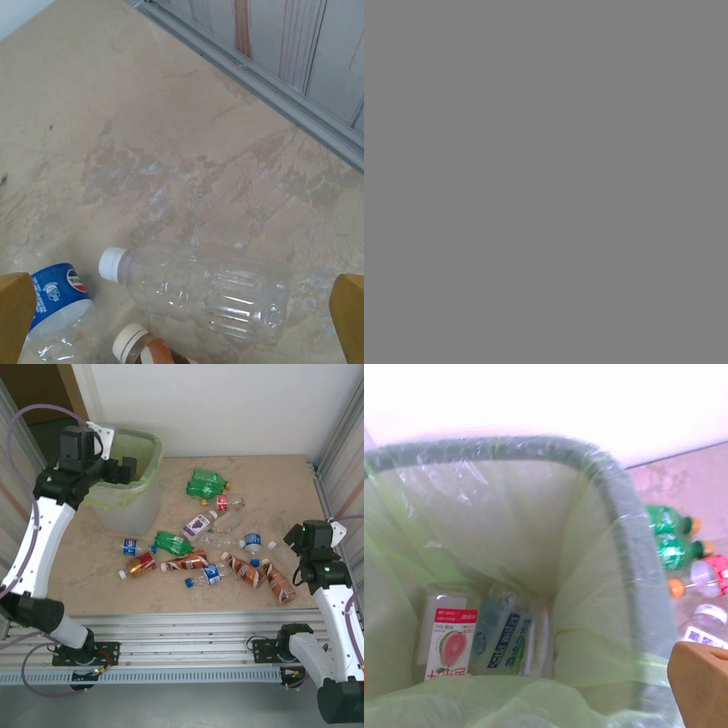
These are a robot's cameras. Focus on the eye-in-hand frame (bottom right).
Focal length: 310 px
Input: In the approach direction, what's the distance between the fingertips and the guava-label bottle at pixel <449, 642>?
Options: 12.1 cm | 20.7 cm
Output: 20.7 cm
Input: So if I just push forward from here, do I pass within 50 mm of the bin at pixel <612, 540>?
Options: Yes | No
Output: No
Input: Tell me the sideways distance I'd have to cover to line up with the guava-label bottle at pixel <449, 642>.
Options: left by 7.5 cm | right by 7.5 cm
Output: left by 7.5 cm
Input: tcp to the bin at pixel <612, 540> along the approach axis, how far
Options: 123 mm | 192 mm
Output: 123 mm
